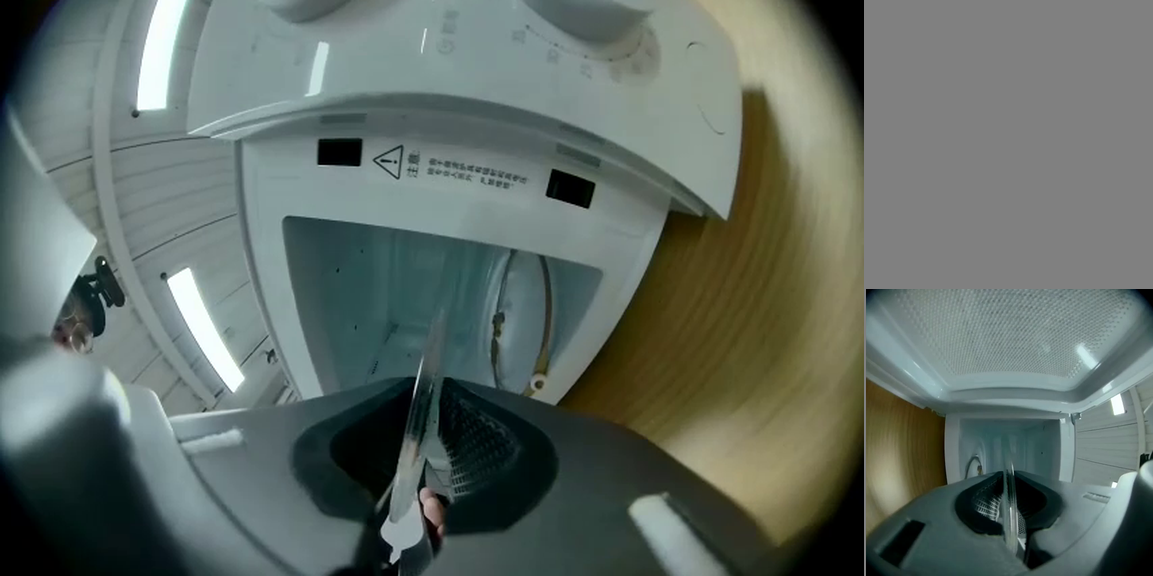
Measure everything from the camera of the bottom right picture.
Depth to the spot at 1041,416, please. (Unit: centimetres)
13.4 cm

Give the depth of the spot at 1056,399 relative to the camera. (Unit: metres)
0.094 m

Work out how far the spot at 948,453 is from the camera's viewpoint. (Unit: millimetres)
109 mm

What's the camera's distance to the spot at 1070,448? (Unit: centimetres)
14.4 cm

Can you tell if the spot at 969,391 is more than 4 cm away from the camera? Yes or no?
Yes

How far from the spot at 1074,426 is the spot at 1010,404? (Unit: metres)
0.135 m

